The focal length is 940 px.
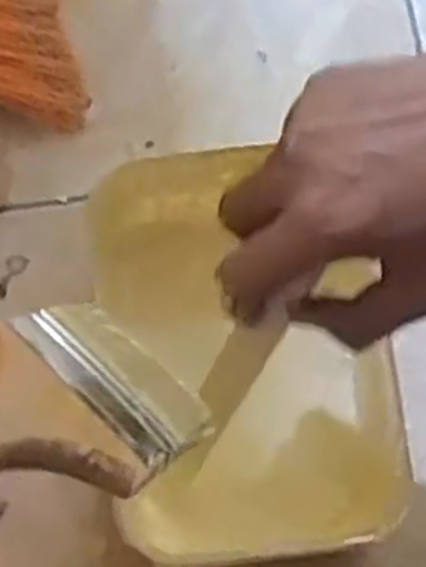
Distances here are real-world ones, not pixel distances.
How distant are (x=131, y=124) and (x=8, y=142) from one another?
73 mm

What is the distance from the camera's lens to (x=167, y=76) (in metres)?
0.576

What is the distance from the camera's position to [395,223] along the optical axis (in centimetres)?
33.6

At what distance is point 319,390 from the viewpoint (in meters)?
0.501

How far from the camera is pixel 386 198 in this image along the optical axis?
1.095 ft

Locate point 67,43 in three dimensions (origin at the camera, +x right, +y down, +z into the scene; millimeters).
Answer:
(-87, -143, 570)

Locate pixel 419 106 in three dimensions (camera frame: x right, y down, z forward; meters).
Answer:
(0.074, -0.063, 0.344)

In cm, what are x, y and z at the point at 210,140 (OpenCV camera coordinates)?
(-0.2, -8.4, 56.2)

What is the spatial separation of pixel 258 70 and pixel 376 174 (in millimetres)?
259

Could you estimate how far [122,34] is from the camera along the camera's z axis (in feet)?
1.910

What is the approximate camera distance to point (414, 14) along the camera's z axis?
59.9 cm

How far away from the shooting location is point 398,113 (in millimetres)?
345

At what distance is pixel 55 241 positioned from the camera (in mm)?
545

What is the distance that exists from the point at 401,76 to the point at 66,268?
0.253 metres

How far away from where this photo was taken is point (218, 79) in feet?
1.889

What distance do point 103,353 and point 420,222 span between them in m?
0.122

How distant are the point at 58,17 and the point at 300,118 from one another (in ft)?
0.900
